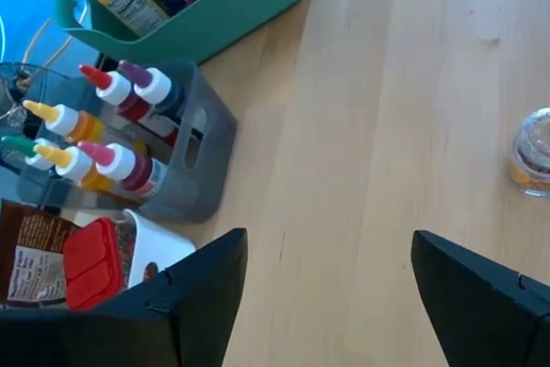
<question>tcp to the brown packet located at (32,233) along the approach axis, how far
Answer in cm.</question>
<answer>14.5 cm.</answer>
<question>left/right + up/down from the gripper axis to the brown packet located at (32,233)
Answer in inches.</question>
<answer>Left: 8.7 in and down: 2.9 in.</answer>
